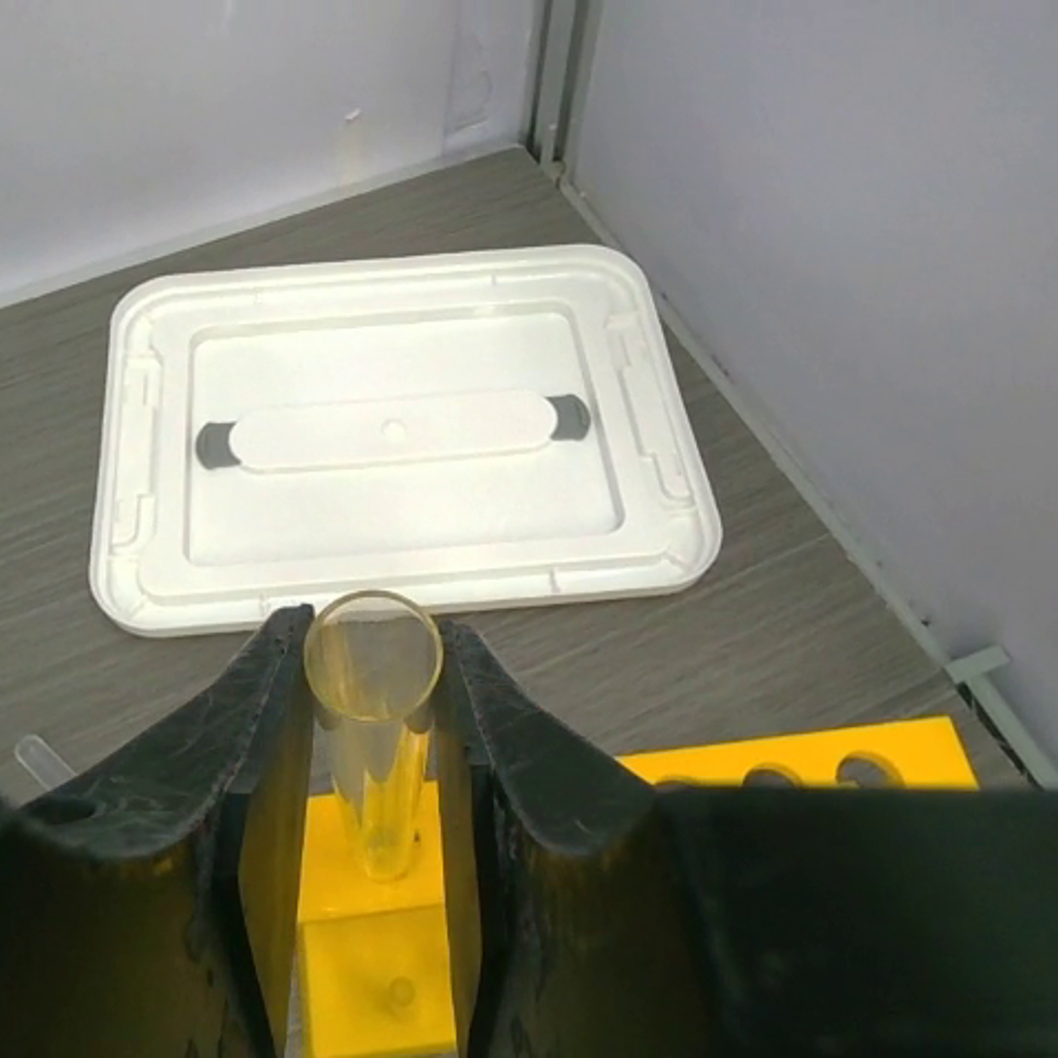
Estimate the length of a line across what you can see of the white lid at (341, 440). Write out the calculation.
Physical span ≈ 29.9 cm
Opposite edges: (99, 462), (686, 411)
Span in pixels = sqrt((686 - 99)^2 + (462 - 411)^2) = 589 px
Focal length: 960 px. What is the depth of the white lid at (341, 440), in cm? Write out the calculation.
Depth = focal length * physical span / span in pixels = 960 * 29.9 / 589 = 48.7 cm
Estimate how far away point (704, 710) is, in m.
0.420
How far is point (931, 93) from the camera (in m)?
0.369
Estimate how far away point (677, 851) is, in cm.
3.8
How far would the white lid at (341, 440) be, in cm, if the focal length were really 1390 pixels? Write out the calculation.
Depth = focal length * physical span / span in pixels = 1390 * 29.9 / 589 = 70.6 cm
